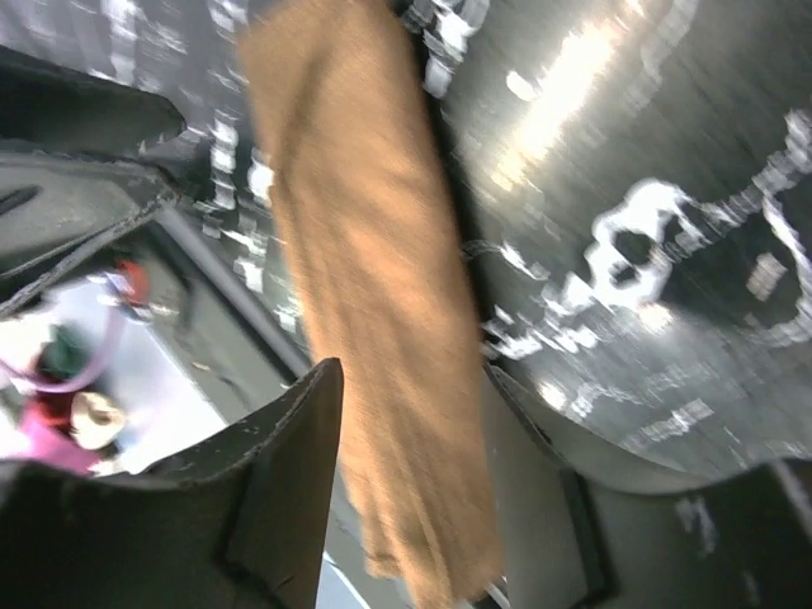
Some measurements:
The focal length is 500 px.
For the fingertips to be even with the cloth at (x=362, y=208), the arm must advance 0.071 m.
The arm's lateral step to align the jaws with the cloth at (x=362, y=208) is 0.017 m left.
